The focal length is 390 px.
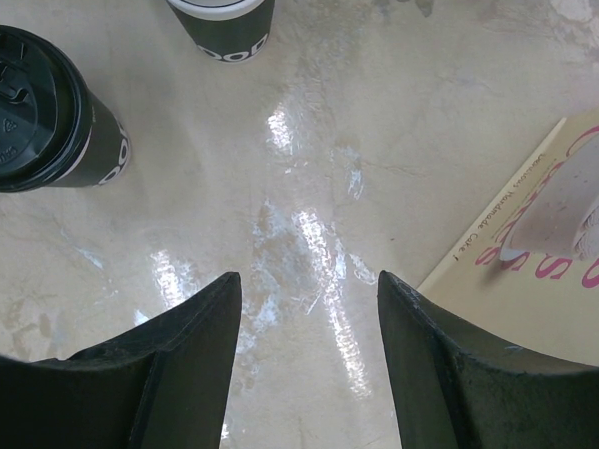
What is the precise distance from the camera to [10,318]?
0.318m

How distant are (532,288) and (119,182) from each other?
1.003ft

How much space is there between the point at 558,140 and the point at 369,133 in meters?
0.161

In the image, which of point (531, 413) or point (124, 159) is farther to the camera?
point (124, 159)

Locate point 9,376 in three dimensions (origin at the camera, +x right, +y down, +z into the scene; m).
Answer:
(-0.030, 0.016, 0.041)

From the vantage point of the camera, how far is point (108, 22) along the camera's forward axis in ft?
1.068

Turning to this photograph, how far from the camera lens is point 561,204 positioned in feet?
0.800

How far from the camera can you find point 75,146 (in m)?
0.215

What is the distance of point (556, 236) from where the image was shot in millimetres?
224

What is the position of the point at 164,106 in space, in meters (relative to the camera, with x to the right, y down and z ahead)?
(-0.111, -0.097, 0.327)

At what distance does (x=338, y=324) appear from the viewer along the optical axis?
33.4cm

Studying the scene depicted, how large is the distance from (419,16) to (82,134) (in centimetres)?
28.7

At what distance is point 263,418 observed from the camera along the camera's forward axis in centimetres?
32.9

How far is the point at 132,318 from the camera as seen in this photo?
0.324 m

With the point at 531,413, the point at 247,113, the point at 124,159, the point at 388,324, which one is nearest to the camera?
the point at 531,413

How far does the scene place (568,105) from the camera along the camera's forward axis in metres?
0.349

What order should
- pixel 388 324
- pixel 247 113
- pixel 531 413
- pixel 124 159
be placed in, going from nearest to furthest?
pixel 531 413, pixel 388 324, pixel 124 159, pixel 247 113

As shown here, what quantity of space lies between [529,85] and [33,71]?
37.4cm

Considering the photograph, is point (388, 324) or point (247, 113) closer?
point (388, 324)

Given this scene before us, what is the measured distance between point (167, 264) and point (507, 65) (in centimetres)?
34.3

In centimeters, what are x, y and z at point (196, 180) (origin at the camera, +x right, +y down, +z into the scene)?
(-8.5, -3.6, 32.8)

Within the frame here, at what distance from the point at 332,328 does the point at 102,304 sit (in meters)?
0.190
